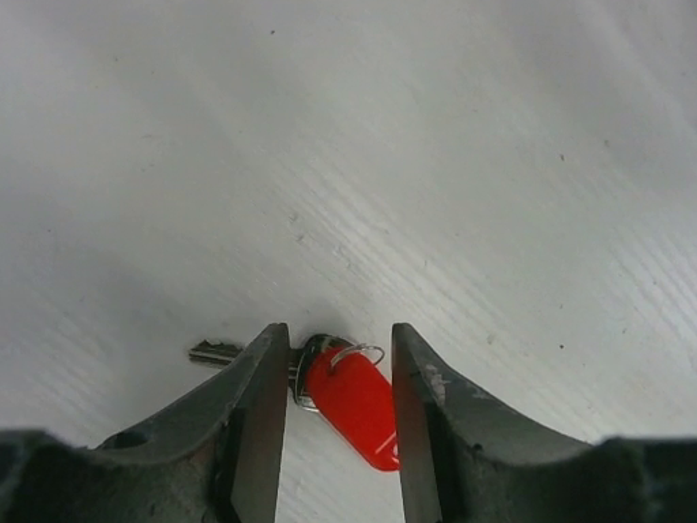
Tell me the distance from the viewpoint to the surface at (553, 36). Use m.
I'd say 0.185 meters.
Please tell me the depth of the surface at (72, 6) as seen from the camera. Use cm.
Roughly 13.9 centimeters from the viewpoint.
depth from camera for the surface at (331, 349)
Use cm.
16.4 centimeters, roughly.
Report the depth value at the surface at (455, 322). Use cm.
It's 18.0 centimeters away.
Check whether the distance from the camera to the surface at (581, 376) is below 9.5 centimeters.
No
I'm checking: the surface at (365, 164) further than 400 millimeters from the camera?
No
